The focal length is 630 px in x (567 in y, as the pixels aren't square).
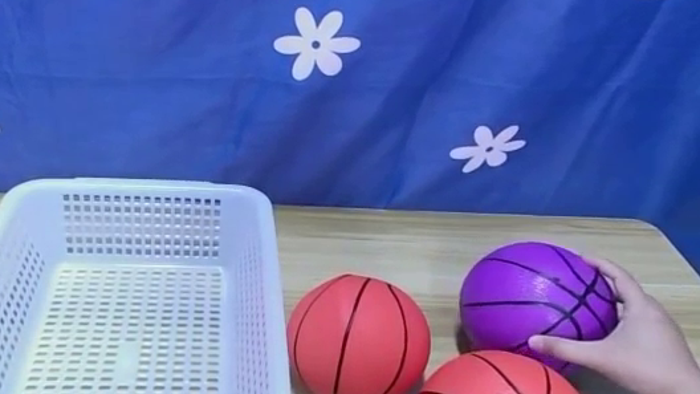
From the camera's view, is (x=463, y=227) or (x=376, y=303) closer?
(x=376, y=303)

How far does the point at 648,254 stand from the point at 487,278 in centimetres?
33.4

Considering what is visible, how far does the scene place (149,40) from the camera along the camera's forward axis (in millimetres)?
592

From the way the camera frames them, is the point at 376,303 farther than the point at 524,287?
No

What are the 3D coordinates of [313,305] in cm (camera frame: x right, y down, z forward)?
(-3.2, 10.2, 53.5)

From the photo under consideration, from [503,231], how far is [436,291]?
179 mm

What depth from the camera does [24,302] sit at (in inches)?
21.74

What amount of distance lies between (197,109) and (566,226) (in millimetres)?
525

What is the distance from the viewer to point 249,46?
0.631 metres

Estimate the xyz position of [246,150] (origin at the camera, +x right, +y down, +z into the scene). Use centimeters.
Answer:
(-11.9, -6.0, 71.1)

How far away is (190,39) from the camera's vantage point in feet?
1.987

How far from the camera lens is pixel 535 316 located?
580mm

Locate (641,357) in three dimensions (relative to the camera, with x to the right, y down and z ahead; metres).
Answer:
(0.216, 0.134, 0.514)

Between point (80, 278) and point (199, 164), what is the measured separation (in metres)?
0.196

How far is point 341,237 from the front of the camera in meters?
0.770

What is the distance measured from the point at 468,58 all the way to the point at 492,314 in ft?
0.945

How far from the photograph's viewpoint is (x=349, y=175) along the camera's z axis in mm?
778

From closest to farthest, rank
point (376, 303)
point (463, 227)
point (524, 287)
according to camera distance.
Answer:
point (376, 303), point (524, 287), point (463, 227)

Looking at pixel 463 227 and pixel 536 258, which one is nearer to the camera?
pixel 536 258

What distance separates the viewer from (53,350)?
544mm

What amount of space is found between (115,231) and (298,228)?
0.227 metres

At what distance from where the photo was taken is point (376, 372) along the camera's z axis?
507mm

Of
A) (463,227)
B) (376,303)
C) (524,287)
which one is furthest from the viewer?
(463,227)
